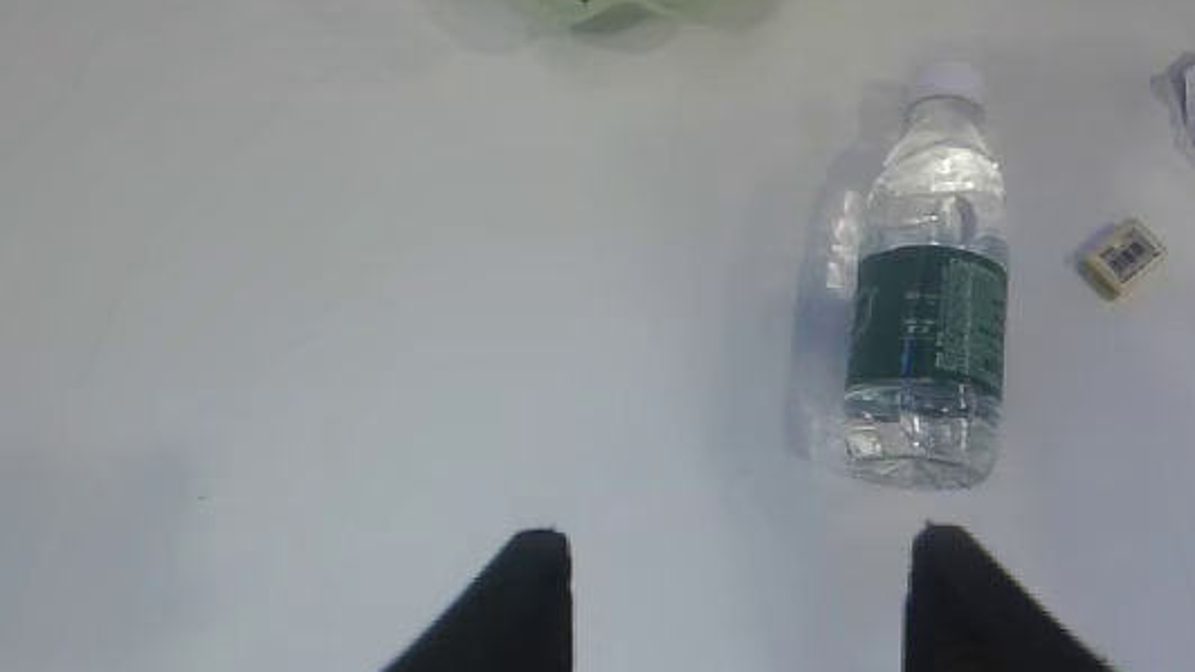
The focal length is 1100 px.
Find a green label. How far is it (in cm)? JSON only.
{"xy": [931, 309], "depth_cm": 41.1}
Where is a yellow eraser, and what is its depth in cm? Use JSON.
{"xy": [1130, 250], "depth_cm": 47.7}
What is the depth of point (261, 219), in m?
0.466
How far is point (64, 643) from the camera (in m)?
0.407
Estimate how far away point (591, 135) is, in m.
0.490
